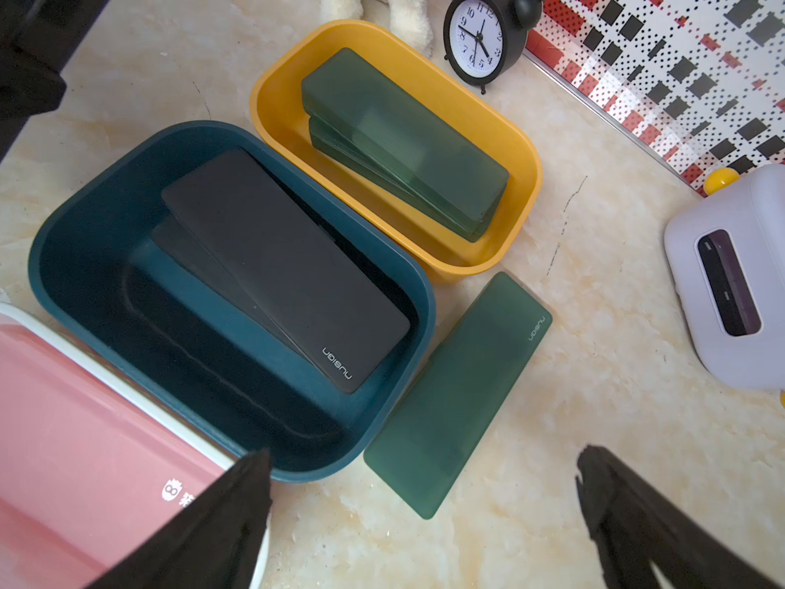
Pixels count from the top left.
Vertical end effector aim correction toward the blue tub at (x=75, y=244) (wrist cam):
Up
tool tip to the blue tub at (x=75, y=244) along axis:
15.4cm
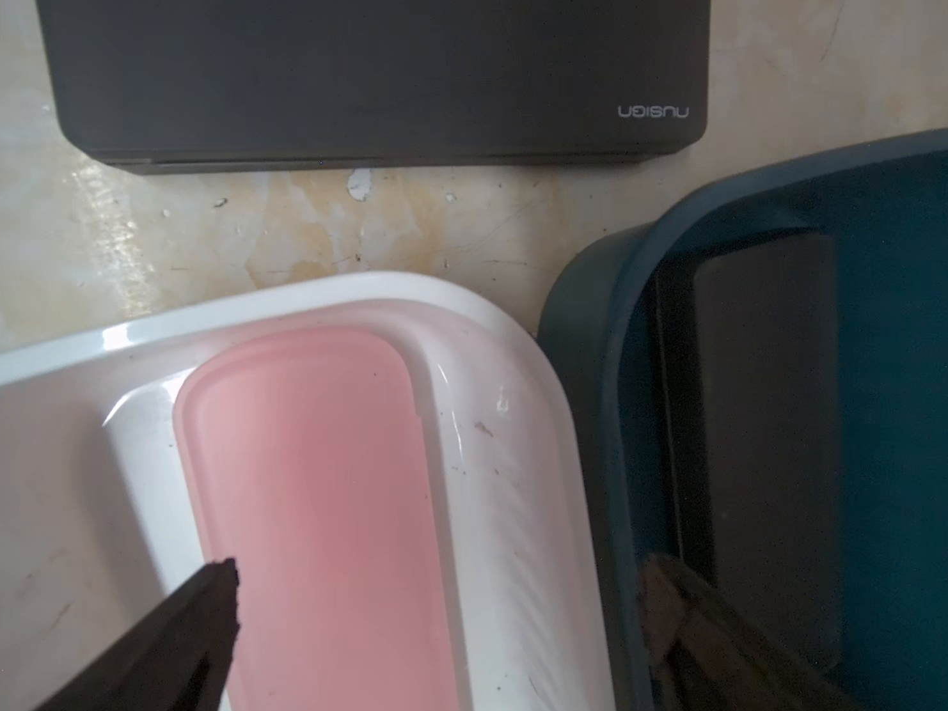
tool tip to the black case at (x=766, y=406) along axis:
8.0cm
